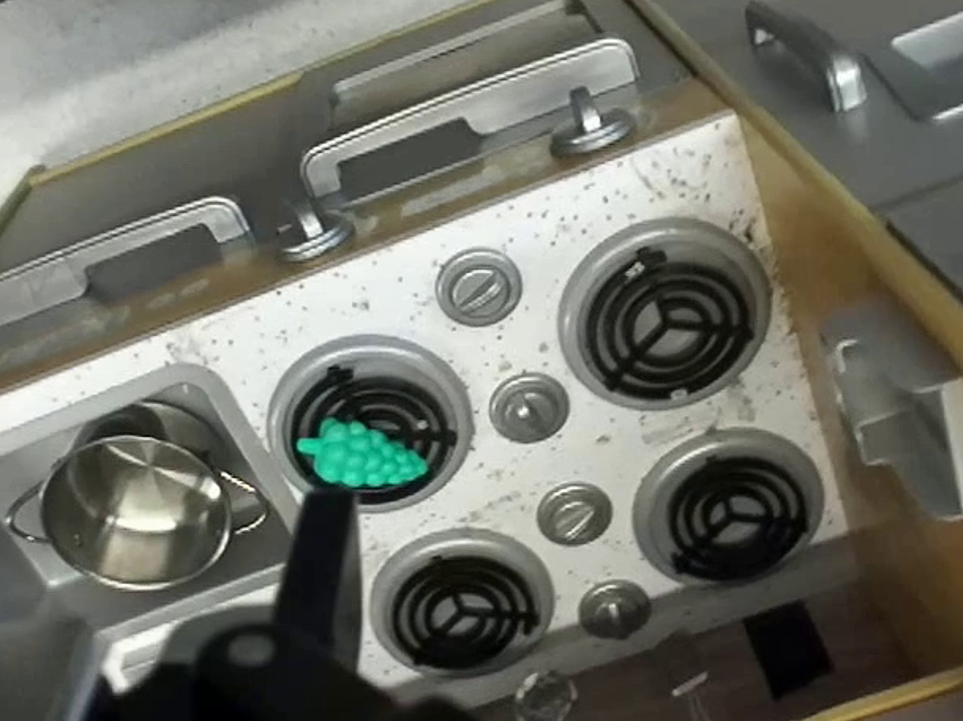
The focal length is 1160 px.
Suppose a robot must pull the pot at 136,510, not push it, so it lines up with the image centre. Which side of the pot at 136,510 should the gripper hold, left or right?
right
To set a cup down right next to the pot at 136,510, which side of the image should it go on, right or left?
left
